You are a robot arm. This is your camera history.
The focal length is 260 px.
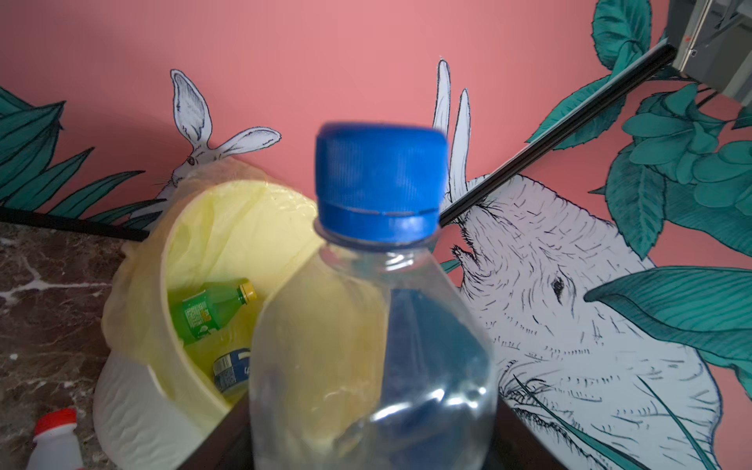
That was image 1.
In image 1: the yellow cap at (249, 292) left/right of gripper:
Left
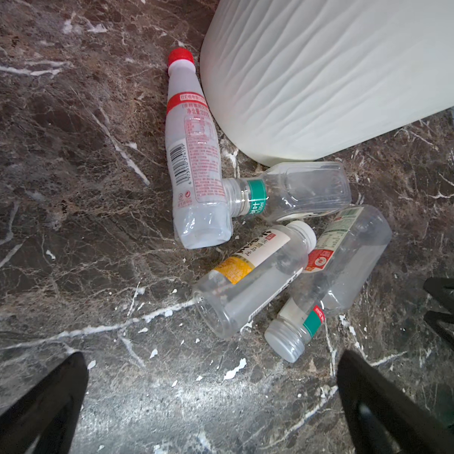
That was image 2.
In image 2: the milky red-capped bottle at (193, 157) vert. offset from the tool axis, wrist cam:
Up: 3 cm
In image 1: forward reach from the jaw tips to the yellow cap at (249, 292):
28 cm
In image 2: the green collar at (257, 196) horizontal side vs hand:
Right
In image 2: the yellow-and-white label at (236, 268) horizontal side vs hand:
Right
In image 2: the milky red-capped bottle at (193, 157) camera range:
23 cm
